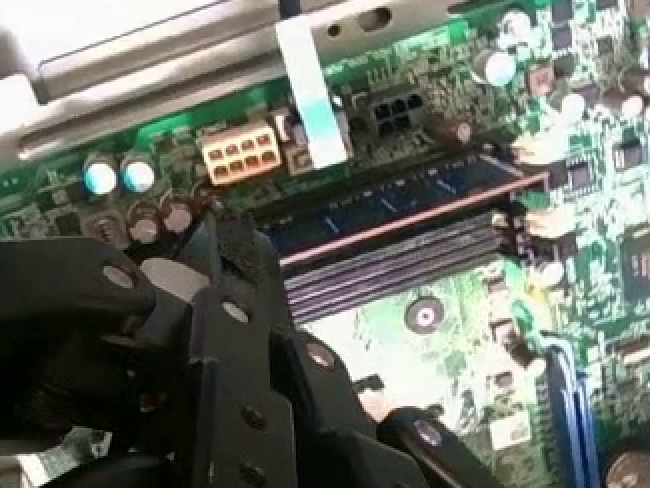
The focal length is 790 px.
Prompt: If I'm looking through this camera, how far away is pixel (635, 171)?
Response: Close to 24.3 cm.

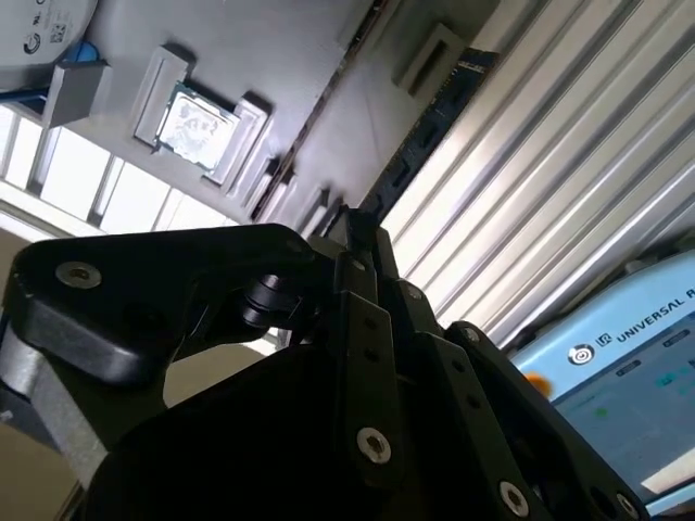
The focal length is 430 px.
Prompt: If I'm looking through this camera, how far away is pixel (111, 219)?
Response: Close to 28.4 cm.

